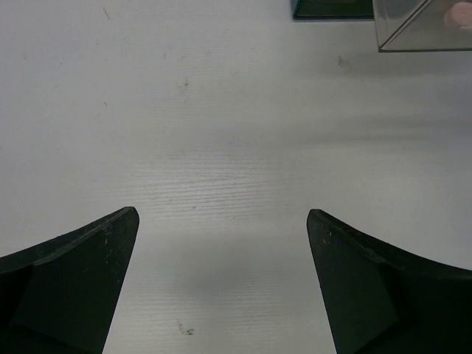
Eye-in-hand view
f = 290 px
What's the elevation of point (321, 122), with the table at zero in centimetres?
0.0

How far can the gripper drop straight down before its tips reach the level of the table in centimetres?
17.0

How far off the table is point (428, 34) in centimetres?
17.4

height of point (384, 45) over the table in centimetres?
16.7

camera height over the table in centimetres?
32.0

